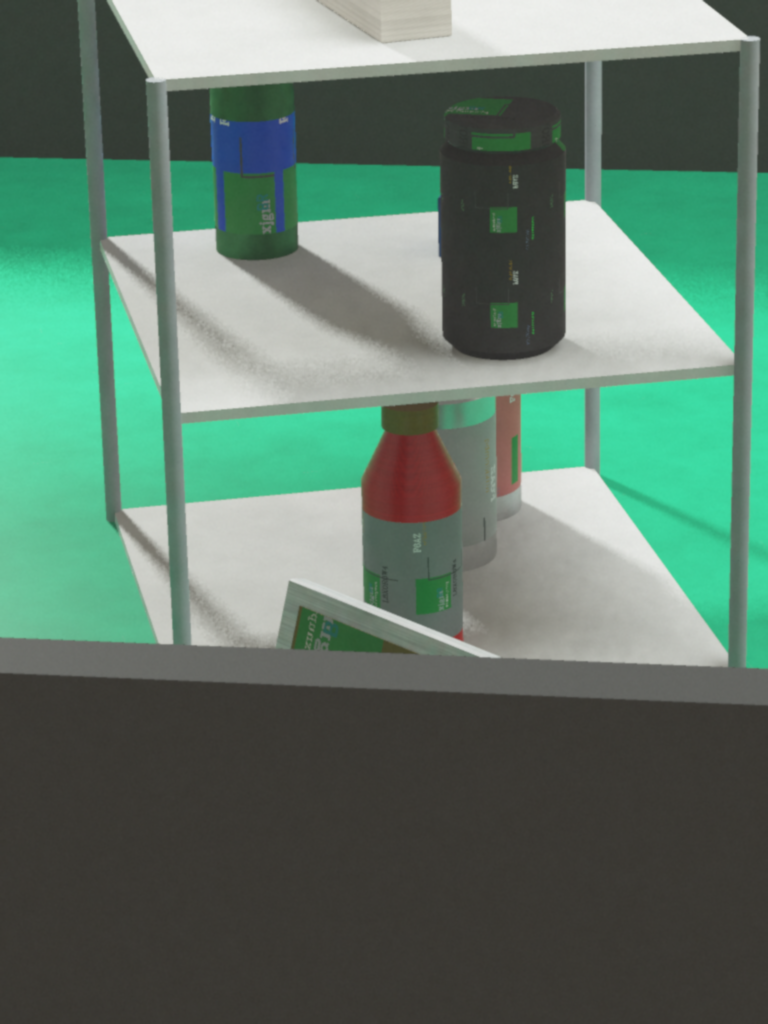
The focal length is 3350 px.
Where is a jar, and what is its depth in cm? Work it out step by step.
Position in the image: (503, 228)
Opposite edges: (503, 96), (503, 359)
Apparent span = 359 − 96 = 263 px
True span ≈ 13.4 cm
Distance from the camera = focal length × true span ÷ apparent span = 3350 × 13.4 ÷ 263 = 170.7 cm
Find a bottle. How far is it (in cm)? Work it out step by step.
Position in the image: (254, 171)
Opposite edges: (213, 173), (295, 170)
Apparent span = √((295 − 213)² + (173 − 170)²) = 82 px
True span ≈ 4.6 cm
Distance from the camera = focal length × true span ÷ apparent span = 3350 × 4.6 ÷ 82 = 187.9 cm
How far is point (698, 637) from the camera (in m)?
1.794
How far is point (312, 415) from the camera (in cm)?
214.3
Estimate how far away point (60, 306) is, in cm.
236.0
